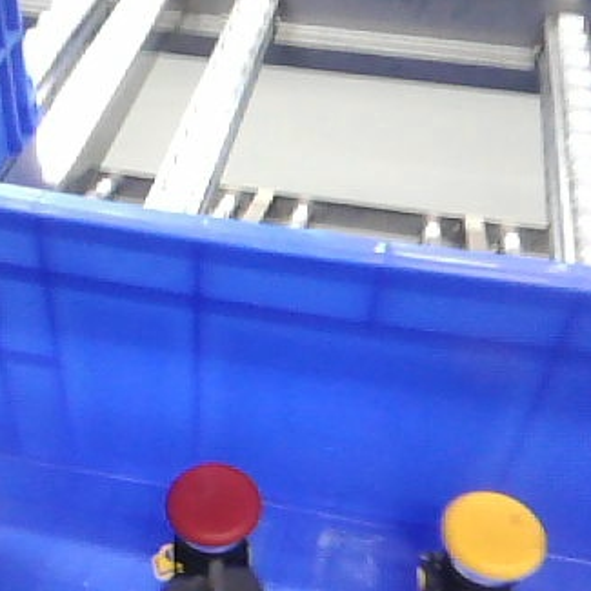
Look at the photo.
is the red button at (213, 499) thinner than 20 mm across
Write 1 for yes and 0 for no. 0
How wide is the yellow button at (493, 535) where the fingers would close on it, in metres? The yellow button at (493, 535) measures 0.037 m across.
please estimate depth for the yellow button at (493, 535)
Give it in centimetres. The yellow button at (493, 535) sits 33.0 cm from the camera.
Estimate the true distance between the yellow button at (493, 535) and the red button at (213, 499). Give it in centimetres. Between the yellow button at (493, 535) and the red button at (213, 499), the distance is 10.5 cm.
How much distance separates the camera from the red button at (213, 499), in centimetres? Looking through the camera, the red button at (213, 499) is about 34.3 cm away.
